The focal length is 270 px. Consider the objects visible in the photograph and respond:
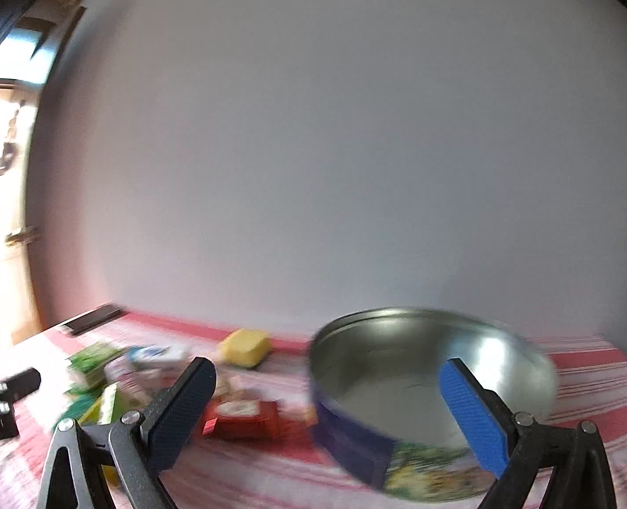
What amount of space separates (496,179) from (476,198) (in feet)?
0.162

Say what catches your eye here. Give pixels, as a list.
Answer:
- round blue tin (368, 445)

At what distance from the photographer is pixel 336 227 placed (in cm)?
40.6

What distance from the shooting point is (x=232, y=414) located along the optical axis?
0.683 feet

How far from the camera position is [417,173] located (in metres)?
0.368

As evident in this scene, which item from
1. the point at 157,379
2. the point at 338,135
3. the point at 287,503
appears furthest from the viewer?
the point at 338,135

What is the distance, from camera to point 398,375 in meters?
0.297

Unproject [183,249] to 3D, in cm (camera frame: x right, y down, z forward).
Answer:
(-24.2, -1.4, 46.4)

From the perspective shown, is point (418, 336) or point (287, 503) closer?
point (287, 503)

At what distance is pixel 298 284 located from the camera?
1.413 feet

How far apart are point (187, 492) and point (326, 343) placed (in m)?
0.209

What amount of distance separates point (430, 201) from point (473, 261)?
116mm

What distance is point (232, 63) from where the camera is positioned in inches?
14.90

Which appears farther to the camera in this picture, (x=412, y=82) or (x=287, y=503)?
(x=412, y=82)

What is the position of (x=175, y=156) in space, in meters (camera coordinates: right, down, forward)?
(-0.258, -0.189, 0.438)

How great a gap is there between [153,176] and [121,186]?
10.7 cm

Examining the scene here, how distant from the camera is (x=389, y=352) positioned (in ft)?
1.030

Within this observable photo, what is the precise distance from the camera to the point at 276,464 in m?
0.173
